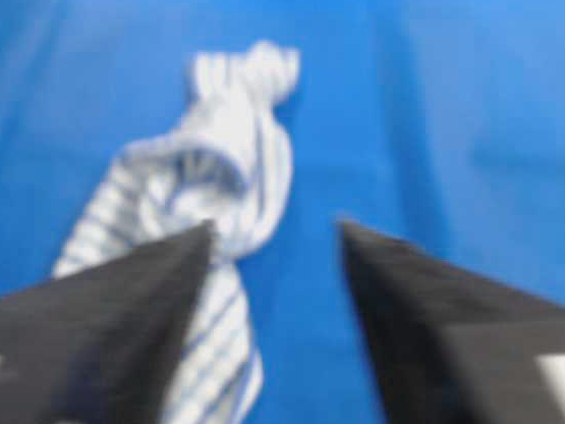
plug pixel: Not in view
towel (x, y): <209, 174>
